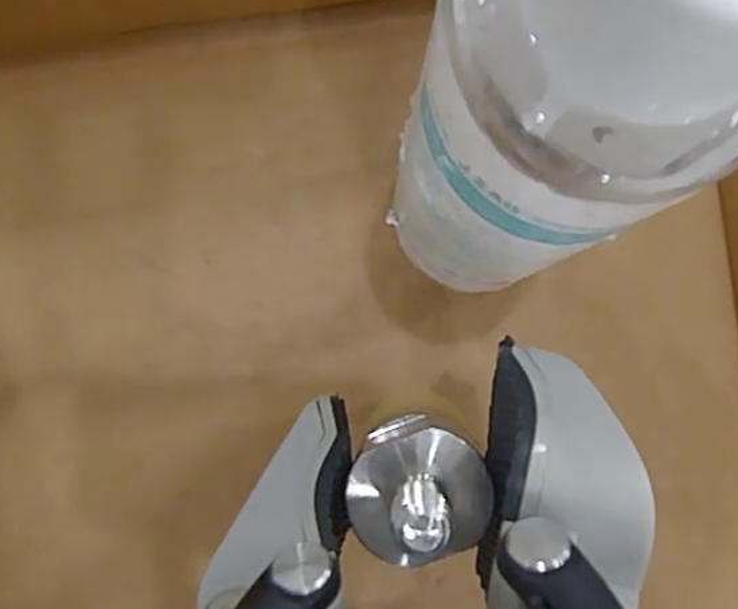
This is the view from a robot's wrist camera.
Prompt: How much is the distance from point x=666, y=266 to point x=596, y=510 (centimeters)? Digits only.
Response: 9.0

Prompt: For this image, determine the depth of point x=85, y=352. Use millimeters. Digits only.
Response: 157

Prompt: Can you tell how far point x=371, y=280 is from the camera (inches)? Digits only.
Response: 6.2

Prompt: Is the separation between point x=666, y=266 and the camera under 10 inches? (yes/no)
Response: yes

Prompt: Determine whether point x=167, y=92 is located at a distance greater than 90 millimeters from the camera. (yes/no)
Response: yes

